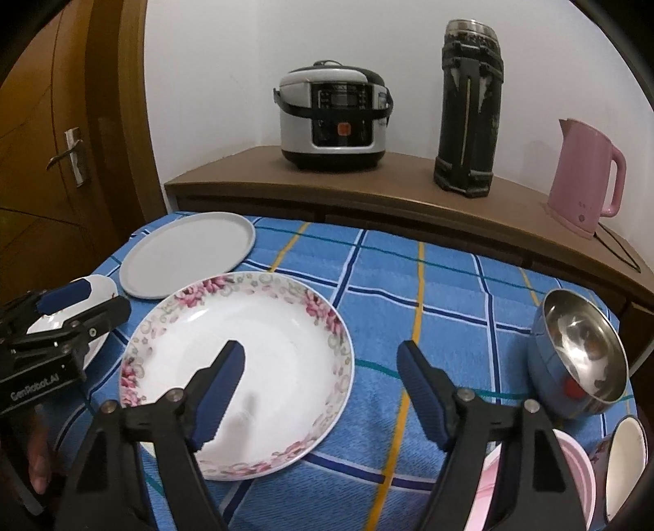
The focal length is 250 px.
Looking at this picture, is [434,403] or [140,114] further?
[140,114]

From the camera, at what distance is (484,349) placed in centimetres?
18.1

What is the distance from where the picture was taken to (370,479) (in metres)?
0.11

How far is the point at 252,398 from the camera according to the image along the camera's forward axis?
0.504 ft

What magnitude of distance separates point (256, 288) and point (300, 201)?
0.646 ft

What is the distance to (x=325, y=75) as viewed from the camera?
29.3 cm

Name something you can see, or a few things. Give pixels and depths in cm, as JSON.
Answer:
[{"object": "blue cloth", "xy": [429, 310], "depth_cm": 21.9}, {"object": "rose plate", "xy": [279, 371], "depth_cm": 17.3}, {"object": "grey plate", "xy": [188, 253], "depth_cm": 29.6}]

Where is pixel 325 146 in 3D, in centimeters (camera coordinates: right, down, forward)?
(1.1, -21.5, 36.6)

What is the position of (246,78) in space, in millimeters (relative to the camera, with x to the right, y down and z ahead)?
(-211, -588, 538)

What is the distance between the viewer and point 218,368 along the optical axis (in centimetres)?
8.5

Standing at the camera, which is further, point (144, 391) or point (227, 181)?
point (227, 181)

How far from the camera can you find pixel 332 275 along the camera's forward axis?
25.9cm

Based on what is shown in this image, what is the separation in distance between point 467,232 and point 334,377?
0.28 metres

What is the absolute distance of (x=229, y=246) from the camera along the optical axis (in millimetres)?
302

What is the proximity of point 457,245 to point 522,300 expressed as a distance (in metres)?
0.13

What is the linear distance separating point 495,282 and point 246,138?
721mm

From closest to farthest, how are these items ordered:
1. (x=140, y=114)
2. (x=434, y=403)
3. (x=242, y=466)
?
(x=434, y=403), (x=242, y=466), (x=140, y=114)

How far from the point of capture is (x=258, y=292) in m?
0.22
